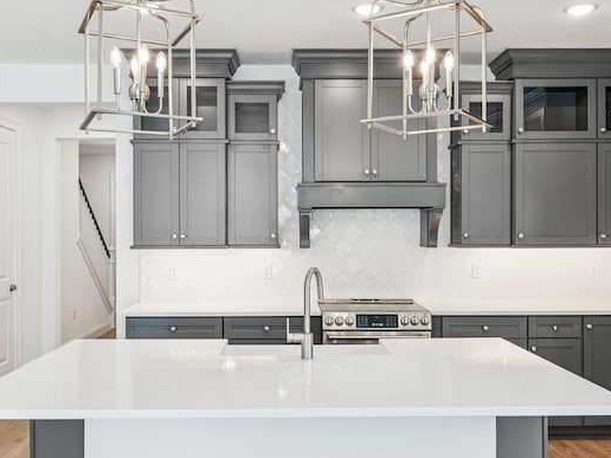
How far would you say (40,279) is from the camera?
5758 mm

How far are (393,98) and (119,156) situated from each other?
6.79 ft

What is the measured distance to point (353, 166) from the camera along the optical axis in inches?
164

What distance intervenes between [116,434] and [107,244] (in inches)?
276

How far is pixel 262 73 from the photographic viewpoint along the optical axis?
453 cm

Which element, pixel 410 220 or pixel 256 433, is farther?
pixel 410 220

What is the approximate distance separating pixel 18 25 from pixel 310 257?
97.9 inches

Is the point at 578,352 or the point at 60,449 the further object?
the point at 578,352

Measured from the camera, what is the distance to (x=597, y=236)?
4.27 m

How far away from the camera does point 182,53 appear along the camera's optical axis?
4119 mm

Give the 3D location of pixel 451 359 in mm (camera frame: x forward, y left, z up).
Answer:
(2465, -604, -538)

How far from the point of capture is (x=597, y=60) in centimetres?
423

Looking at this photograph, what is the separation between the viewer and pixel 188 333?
3.96m

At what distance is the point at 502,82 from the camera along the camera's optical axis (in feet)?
14.1

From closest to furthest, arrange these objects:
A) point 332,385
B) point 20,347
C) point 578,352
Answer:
point 332,385
point 578,352
point 20,347

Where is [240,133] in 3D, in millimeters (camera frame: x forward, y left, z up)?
(4287, 466, 692)

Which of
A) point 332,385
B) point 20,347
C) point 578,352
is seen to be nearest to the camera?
point 332,385

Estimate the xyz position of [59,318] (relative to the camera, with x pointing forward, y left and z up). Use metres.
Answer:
(5.95, 2.49, -0.91)

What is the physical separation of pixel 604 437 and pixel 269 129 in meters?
3.14

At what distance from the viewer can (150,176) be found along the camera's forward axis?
420cm

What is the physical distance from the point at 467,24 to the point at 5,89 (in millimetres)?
3364

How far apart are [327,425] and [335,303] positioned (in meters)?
2.03

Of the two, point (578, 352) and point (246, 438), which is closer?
point (246, 438)
